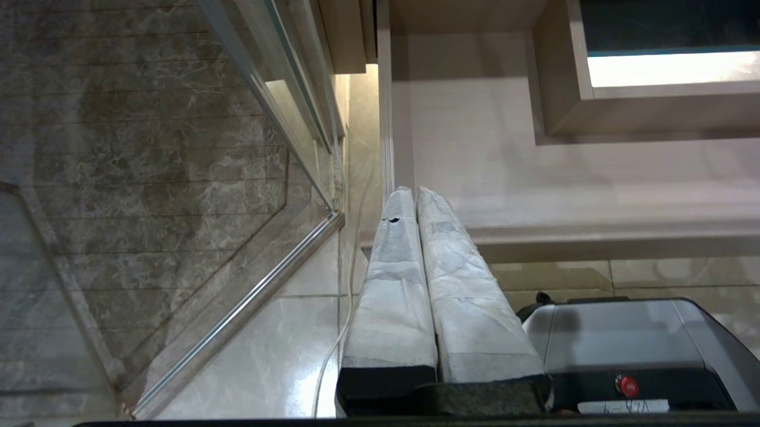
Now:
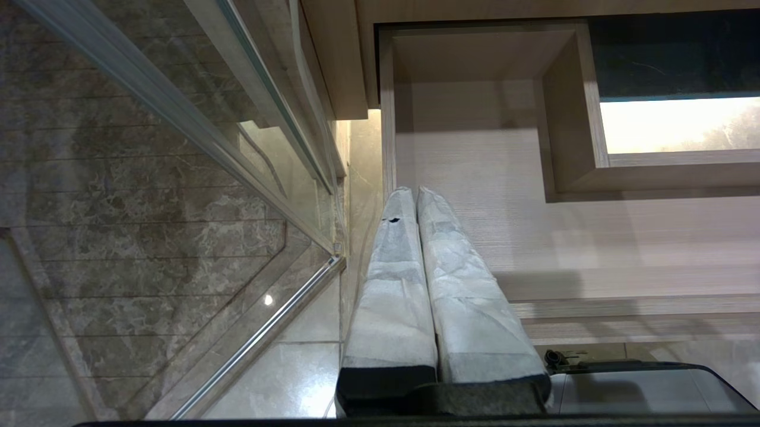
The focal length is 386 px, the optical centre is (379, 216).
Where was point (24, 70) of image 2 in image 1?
[31, 38]
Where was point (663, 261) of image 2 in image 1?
[648, 200]
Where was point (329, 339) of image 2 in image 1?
[328, 293]
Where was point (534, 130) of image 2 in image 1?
[525, 79]
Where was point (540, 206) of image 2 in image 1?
[531, 149]
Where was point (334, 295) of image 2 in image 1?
[333, 250]
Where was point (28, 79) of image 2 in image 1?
[35, 47]
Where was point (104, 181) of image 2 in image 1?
[109, 144]
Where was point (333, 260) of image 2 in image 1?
[333, 215]
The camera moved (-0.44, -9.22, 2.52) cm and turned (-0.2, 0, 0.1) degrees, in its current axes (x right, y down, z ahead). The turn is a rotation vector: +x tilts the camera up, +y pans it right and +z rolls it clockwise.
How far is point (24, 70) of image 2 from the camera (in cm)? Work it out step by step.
Match in image 1: (31, 38)
Lens distortion: small
Without the rotation = (31, 38) rotated by (0.2, 0, -0.1) degrees = (30, 37)
Parallax in y = 37 − 70 = -33 px
Pixels from centre = 37 − 216 = -179 px
Depth = (focal length × move down − pixels from centre × move ahead) / parallax = (386 × (-9.22) − (-179) × 2.52) / (-33) = (-3558.92 − (-451.08)) / (-33) = -3107.84 / (-33) = 94.2 cm
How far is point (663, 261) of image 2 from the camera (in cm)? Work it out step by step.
Match in image 1: (648, 200)
Lens distortion: small
Without the rotation = (648, 200) rotated by (0.2, 0, -0.1) degrees = (648, 198)
Parallax in y = 198 − 261 = -63 px
Pixels from centre = 198 − 216 = -18 px
Depth = (focal length × move down − pixels from centre × move ahead) / parallax = (386 × (-9.22) − (-18) × 2.52) / (-63) = (-3558.92 − (-45.36)) / (-63) = -3513.56 / (-63) = 55.8 cm
